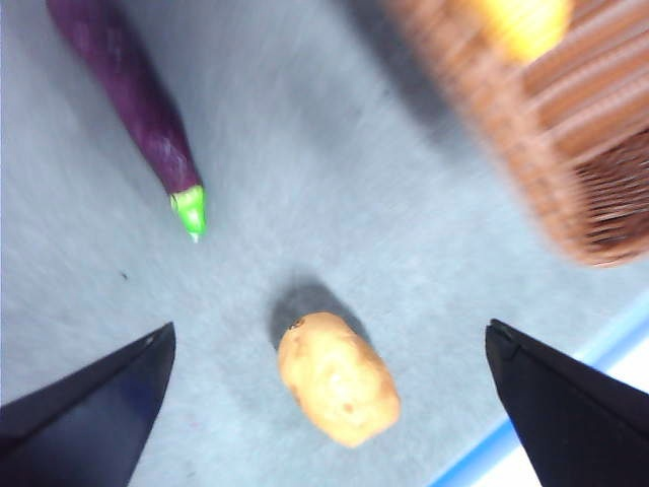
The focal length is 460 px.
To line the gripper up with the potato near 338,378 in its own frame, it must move 9.8 cm down.
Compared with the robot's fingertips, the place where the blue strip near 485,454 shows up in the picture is lower.
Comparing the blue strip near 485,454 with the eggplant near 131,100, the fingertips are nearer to the eggplant.
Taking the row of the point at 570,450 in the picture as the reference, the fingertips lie above it.
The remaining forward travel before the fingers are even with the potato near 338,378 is 11.2 cm.
